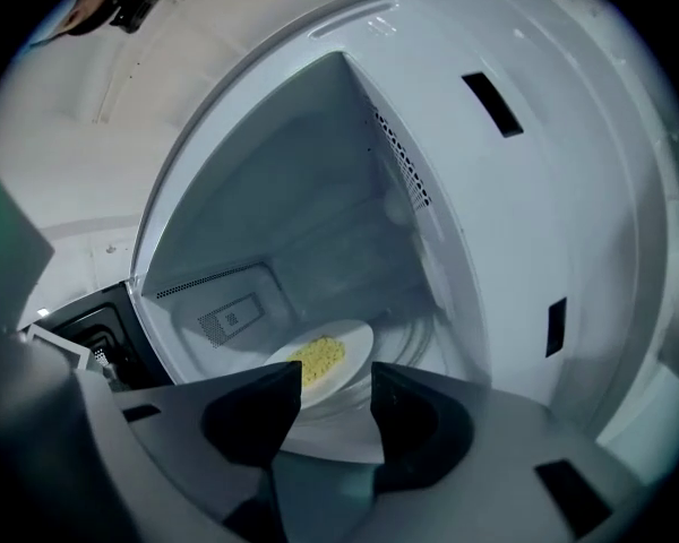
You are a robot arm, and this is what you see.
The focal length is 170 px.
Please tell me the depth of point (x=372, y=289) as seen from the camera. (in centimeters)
33.1
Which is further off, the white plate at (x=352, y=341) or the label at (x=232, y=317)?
label
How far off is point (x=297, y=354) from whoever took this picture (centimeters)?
20.2
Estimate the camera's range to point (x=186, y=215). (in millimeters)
84
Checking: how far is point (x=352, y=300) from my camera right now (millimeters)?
346
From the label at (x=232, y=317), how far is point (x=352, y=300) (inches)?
9.3
